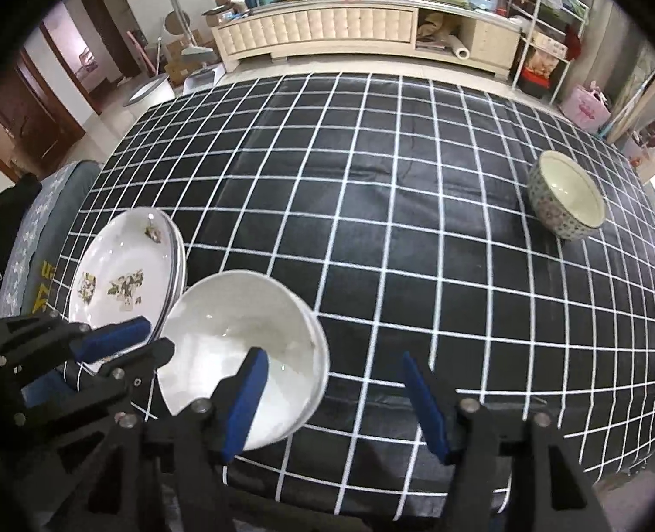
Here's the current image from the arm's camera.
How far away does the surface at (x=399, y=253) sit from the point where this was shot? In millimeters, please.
234

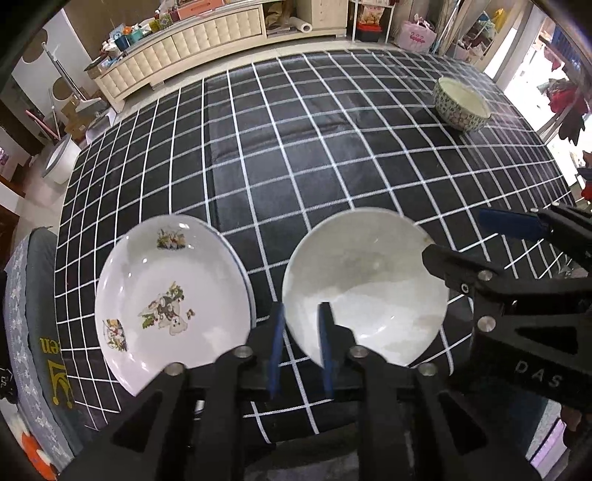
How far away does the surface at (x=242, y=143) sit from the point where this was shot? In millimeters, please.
265

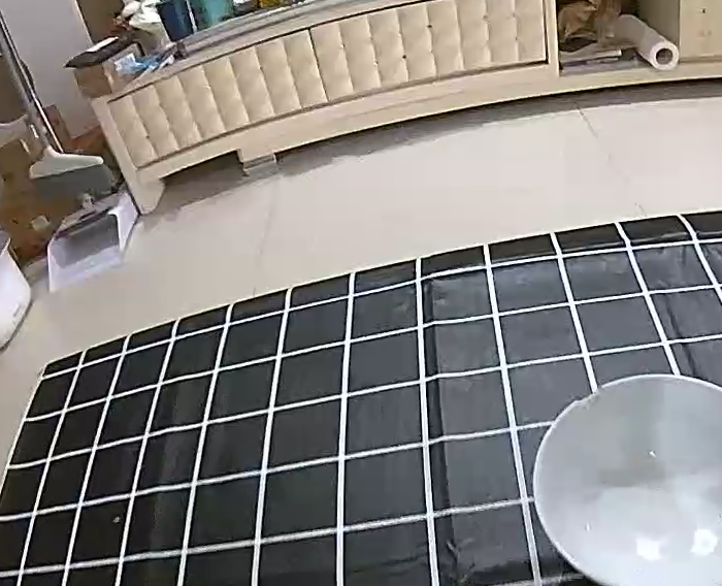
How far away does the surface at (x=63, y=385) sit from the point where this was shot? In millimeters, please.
507

